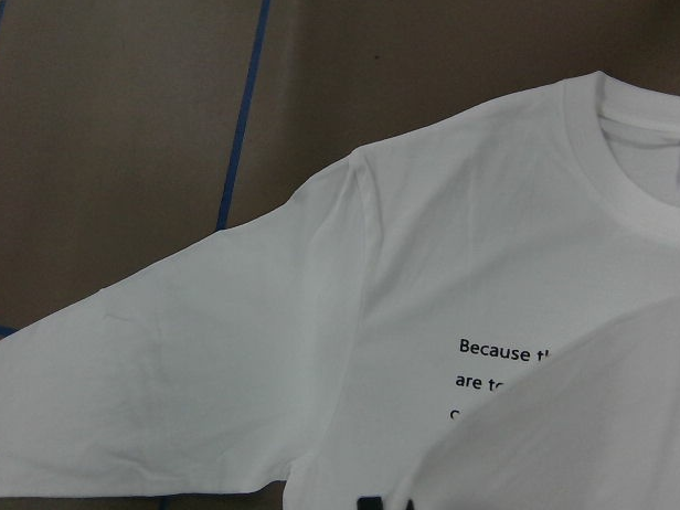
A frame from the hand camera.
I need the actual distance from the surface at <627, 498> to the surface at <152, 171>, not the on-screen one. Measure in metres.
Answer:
approx. 0.448 meters
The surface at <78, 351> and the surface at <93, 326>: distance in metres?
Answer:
approx. 0.028 meters
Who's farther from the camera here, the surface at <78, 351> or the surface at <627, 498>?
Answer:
the surface at <78, 351>
